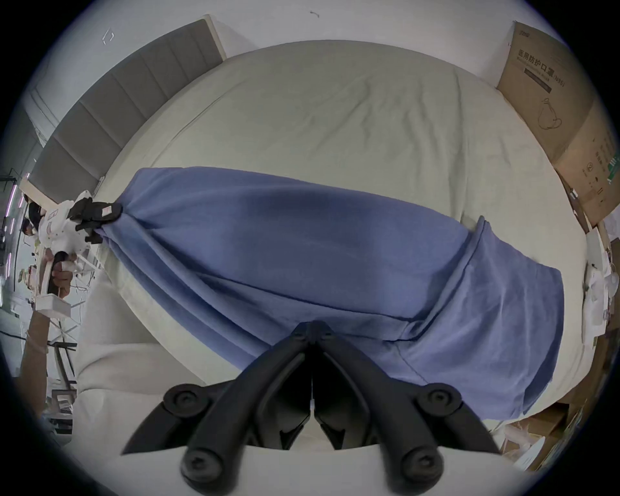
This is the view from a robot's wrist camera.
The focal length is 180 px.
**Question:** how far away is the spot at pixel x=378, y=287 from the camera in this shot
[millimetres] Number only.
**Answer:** 129

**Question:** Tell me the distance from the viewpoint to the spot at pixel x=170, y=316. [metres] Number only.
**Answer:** 0.150

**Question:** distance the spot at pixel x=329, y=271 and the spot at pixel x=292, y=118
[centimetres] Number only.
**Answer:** 21.8

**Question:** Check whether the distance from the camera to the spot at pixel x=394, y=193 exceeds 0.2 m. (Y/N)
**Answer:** N

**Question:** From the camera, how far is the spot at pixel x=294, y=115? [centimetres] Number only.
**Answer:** 21.8

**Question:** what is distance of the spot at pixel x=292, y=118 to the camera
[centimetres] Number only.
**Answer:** 21.6

